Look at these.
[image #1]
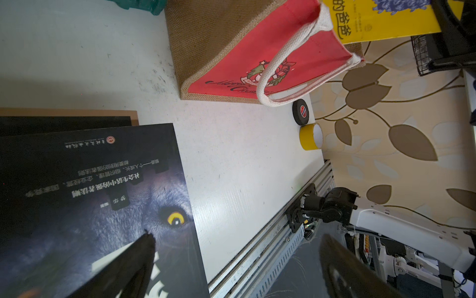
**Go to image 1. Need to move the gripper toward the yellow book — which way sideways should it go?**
Right.

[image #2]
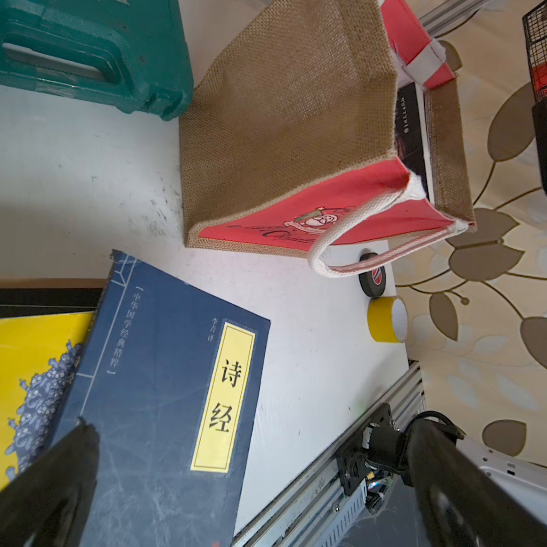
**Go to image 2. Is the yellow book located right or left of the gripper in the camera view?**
Left.

